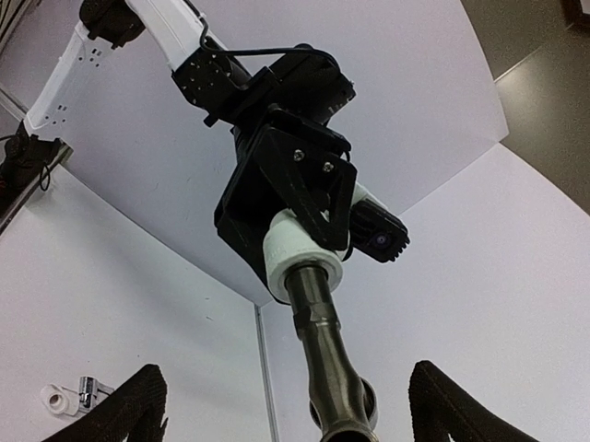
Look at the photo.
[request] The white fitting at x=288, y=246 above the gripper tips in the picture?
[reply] yes
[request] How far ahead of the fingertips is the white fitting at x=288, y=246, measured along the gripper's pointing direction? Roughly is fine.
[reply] 7 cm
